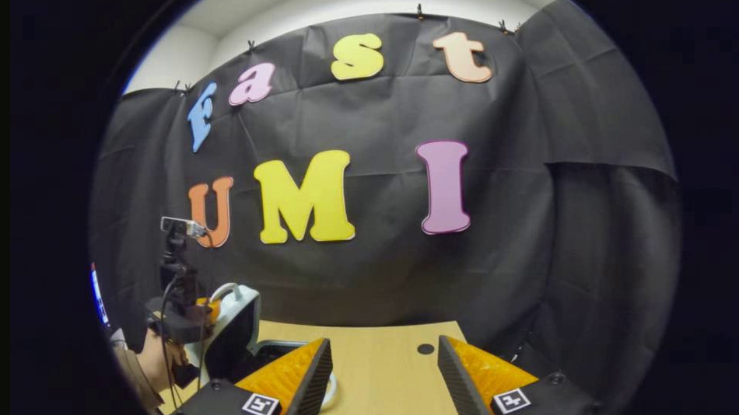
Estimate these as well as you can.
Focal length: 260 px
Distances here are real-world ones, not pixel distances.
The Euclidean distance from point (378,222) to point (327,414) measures 64 centimetres.
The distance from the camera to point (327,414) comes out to 36 centimetres.
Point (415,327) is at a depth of 74 centimetres.
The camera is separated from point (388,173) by 73 centimetres.
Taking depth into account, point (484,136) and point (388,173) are 34 centimetres apart.
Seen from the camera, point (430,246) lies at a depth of 73 centimetres.
